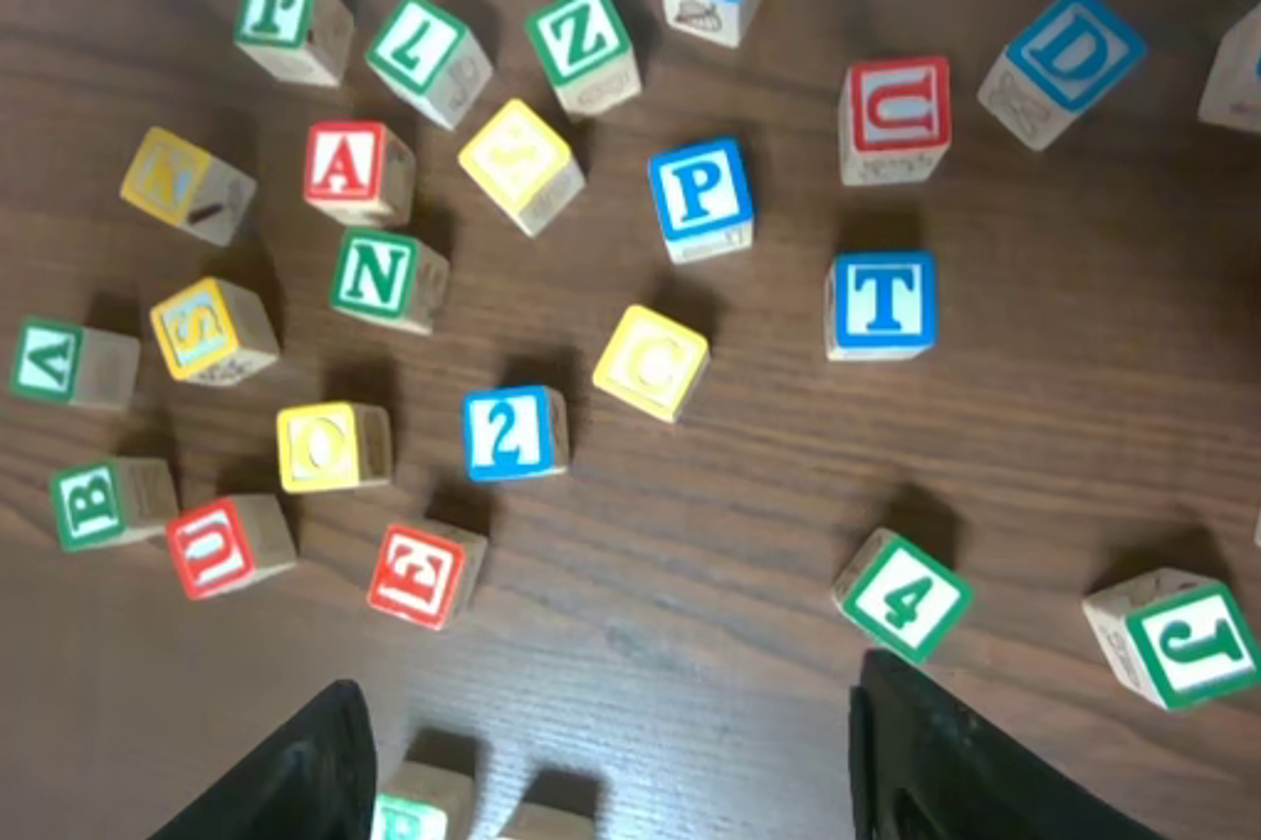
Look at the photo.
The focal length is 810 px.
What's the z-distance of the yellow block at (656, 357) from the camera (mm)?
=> 264 mm.
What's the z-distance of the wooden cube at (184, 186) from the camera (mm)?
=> 300 mm.
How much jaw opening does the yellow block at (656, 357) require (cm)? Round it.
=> 3 cm.
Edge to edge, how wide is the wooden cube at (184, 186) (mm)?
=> 30 mm.
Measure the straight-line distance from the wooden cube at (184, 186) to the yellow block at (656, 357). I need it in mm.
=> 191 mm.
